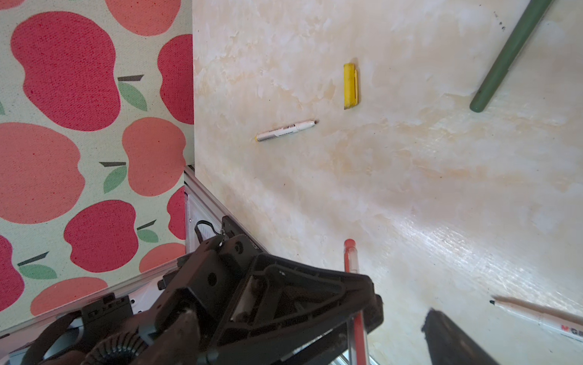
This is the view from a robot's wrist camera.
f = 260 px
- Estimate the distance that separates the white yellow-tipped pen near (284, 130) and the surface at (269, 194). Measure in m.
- approx. 0.111 meters
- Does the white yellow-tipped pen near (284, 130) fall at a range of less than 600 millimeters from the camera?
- yes
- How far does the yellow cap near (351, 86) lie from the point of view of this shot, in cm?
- approx. 26.1 centimeters
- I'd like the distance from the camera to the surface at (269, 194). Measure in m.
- approx. 0.416 meters
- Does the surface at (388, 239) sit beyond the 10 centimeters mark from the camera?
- yes
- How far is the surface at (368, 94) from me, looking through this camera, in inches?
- approx. 10.0 inches
